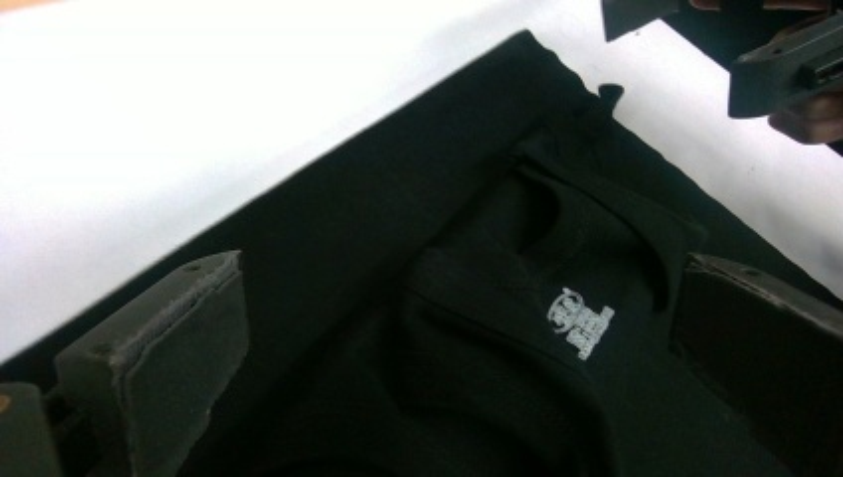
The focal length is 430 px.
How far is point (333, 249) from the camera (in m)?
0.174
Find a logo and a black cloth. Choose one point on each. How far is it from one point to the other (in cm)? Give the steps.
Logo: at (581, 322), depth: about 20.1 cm
Black cloth: at (378, 239), depth: about 18.5 cm
Offset in the image plane: about 10.1 cm
Depth offset = 20.1 - 18.5 = 1.6 cm
Distance = sqrt(offset in the image plane^2 + depth offset^2) = sqrt(10.1^2 + 1.6^2) = 10.2 cm
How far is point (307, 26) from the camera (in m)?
0.246
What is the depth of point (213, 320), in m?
0.076
